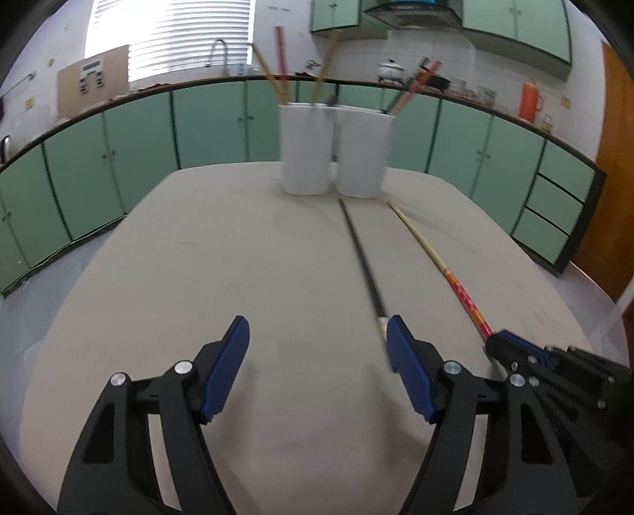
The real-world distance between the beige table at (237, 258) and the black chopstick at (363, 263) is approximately 11 cm.
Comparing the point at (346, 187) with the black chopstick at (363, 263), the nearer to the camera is the black chopstick at (363, 263).
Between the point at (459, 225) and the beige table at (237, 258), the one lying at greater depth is the point at (459, 225).
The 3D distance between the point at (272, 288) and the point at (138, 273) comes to 14 cm.
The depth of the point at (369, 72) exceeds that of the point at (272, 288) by 176 cm.
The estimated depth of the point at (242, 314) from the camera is 16 cm.
